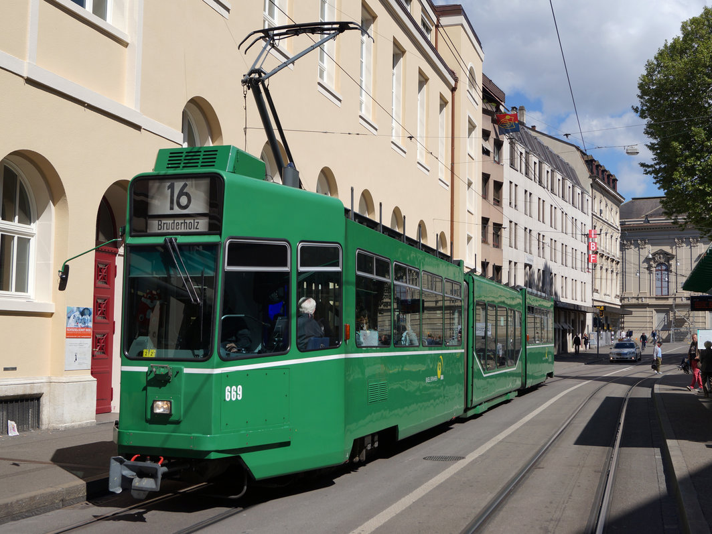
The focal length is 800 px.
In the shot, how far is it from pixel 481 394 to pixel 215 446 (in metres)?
9.95

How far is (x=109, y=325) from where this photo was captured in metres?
14.6

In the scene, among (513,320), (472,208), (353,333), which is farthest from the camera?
(472,208)

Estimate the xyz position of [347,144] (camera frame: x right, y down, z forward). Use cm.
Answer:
(-26, -369, 2395)

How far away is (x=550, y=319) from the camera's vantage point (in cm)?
2781

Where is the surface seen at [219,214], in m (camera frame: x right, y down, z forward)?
(-1.29, -0.49, 7.54)

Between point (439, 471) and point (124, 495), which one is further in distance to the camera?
point (439, 471)

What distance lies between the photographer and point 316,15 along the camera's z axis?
21706mm

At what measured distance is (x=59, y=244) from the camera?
1279 centimetres

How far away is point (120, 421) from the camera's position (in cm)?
765

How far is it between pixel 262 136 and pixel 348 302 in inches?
424

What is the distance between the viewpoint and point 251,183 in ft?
25.8

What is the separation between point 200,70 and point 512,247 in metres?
40.8

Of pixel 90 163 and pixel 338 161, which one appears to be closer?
pixel 90 163

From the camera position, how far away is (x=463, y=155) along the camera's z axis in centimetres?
3699

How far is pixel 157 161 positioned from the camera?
27.3 ft

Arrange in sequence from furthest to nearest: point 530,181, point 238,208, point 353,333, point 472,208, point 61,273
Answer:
point 530,181 → point 472,208 → point 61,273 → point 353,333 → point 238,208

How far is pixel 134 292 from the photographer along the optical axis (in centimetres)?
770

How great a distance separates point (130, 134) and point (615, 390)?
18798 millimetres

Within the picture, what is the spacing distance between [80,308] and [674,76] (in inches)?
1005

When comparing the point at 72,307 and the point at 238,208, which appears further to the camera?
the point at 72,307

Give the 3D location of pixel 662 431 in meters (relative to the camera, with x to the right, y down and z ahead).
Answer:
(5.40, 2.89, 14.03)

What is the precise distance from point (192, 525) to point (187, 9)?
11.7m
